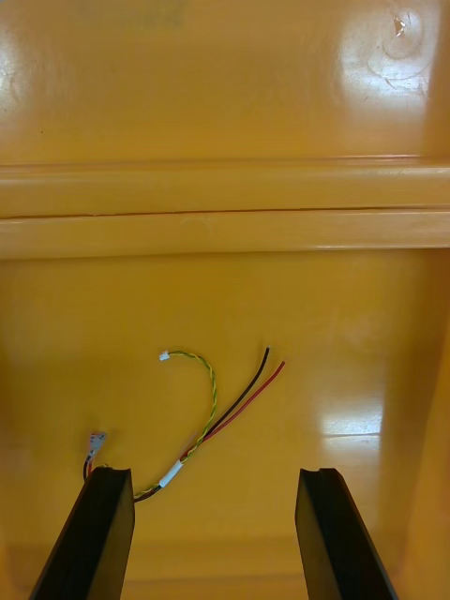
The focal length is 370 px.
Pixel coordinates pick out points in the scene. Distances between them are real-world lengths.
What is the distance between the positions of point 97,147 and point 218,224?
92mm

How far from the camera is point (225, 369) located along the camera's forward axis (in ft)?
0.753

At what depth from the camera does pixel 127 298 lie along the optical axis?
212mm

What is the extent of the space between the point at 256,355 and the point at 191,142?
12.7 centimetres

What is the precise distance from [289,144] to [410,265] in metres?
0.099

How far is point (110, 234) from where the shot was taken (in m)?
0.138

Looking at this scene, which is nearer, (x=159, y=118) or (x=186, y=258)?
(x=159, y=118)

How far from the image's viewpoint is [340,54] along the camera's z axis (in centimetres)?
17.6

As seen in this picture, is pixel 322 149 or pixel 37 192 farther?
pixel 322 149

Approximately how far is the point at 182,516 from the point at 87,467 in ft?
0.258

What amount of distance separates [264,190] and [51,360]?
0.544ft

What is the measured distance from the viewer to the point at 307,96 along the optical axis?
0.182 metres

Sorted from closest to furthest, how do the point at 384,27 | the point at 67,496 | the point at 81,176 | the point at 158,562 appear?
the point at 81,176
the point at 384,27
the point at 67,496
the point at 158,562

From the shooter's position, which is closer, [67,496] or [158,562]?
[67,496]

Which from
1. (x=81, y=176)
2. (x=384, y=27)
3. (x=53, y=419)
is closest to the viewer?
(x=81, y=176)

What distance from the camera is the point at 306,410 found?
24.2 centimetres

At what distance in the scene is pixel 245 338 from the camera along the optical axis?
0.223 meters

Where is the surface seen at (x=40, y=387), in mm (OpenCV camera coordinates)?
(-110, 55, 229)

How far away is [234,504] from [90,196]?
236 mm

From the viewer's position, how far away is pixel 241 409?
23.9 centimetres

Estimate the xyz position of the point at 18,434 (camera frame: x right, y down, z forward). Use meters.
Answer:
(-0.130, 0.088, 0.239)

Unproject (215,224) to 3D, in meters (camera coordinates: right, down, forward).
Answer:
(-0.001, -0.028, 0.138)

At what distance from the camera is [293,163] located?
190mm
